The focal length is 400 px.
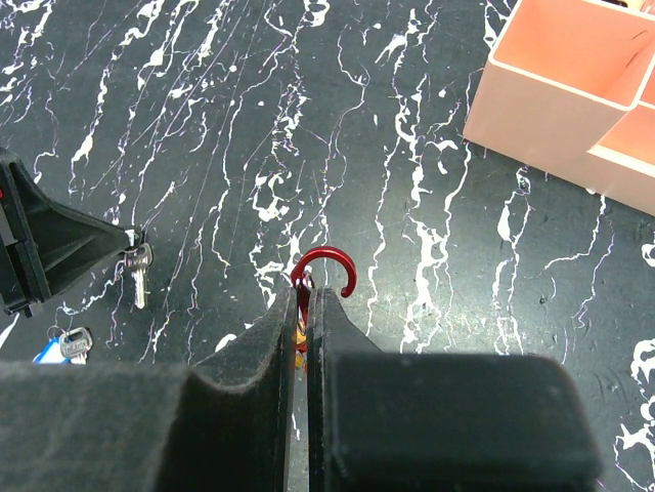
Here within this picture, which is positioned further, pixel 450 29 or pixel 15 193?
pixel 450 29

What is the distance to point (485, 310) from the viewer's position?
28.5cm

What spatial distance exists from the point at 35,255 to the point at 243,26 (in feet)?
0.89

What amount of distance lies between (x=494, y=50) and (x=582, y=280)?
0.17m

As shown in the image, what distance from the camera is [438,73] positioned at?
0.34 metres

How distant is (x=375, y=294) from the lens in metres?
0.30

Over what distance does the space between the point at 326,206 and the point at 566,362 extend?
203mm

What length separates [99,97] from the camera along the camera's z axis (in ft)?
1.24

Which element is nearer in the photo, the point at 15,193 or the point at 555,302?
the point at 15,193

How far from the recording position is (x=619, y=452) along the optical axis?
0.829 ft

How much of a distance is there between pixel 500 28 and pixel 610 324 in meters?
0.25

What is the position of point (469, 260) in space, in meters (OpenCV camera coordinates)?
(0.104, 0.008, 0.295)

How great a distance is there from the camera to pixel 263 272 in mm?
314

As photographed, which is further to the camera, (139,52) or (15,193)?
(139,52)

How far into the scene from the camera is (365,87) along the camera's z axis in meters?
0.34

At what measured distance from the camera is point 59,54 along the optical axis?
0.40 m

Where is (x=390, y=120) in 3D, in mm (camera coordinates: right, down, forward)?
(52, -107, 333)

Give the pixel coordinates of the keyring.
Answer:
[329,252]
